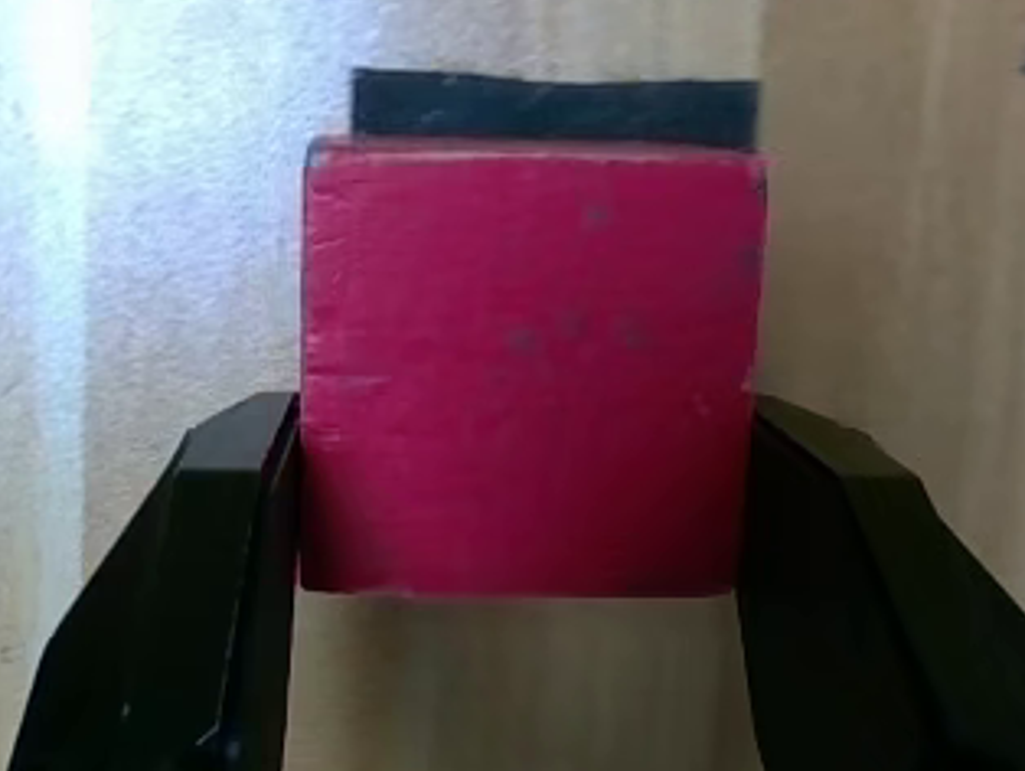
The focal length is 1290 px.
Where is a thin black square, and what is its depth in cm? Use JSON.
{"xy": [556, 102], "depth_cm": 15.2}
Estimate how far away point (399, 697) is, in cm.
16.1
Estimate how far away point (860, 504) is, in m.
0.10
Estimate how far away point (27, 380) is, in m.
0.16
